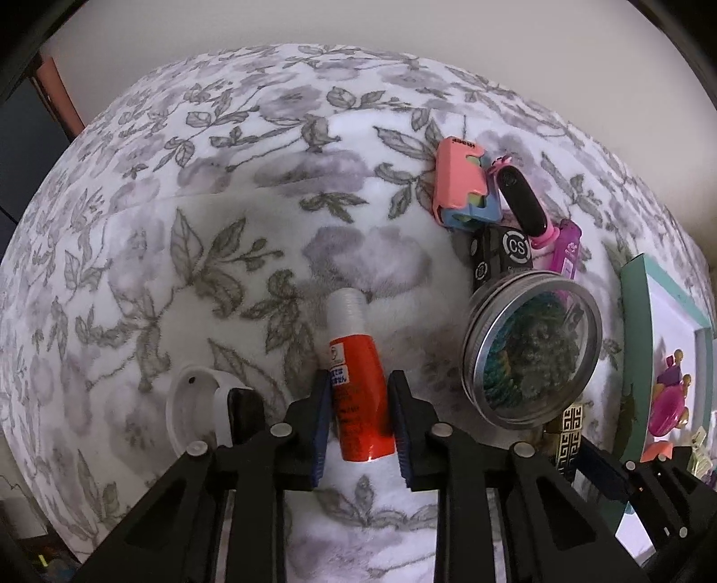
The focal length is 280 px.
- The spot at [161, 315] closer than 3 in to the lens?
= No
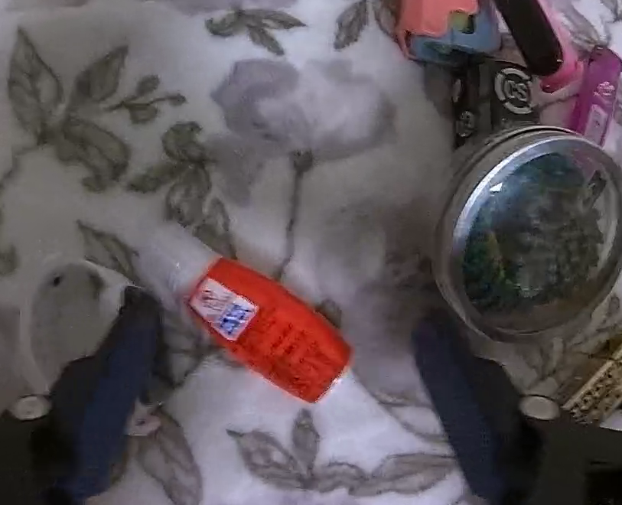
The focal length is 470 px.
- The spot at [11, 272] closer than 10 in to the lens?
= Yes
